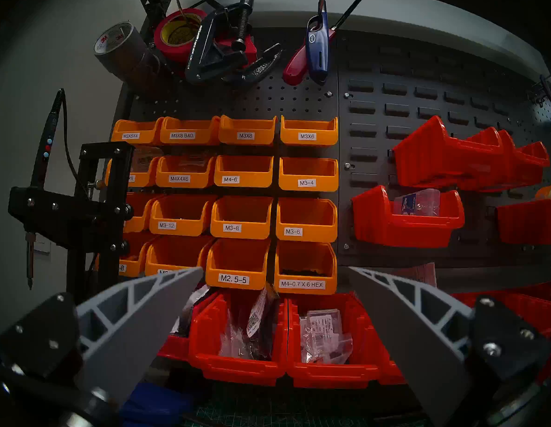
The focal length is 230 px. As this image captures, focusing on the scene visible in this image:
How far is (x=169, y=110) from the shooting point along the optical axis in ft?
1.501

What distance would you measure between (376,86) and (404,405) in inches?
22.34

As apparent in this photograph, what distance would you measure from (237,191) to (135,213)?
0.618 feet

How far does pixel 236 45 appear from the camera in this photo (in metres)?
0.290

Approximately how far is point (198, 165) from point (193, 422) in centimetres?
37.7

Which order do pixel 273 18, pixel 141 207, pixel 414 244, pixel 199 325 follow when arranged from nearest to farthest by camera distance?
pixel 199 325, pixel 414 244, pixel 141 207, pixel 273 18

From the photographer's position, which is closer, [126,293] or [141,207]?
[126,293]

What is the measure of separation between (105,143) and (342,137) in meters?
0.405

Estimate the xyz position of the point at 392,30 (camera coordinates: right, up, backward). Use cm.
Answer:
(35.0, 54.5, -56.5)

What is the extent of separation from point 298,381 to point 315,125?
387 mm

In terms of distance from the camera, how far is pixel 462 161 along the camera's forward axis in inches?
10.45

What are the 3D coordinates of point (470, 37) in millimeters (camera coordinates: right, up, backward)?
(663, 593, -551)

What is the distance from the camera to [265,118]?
0.440 m

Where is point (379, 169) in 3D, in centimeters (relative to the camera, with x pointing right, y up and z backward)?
(19.8, 8.2, -41.7)

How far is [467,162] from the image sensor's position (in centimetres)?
26.6

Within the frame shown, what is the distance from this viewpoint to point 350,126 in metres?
0.429

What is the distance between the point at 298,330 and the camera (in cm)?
24.7

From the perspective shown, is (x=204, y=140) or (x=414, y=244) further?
(x=204, y=140)

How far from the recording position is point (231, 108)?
448mm

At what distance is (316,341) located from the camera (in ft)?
0.972

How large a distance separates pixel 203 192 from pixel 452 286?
504mm

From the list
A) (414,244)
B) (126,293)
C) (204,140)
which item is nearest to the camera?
(126,293)

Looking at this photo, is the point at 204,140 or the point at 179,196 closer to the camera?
the point at 204,140
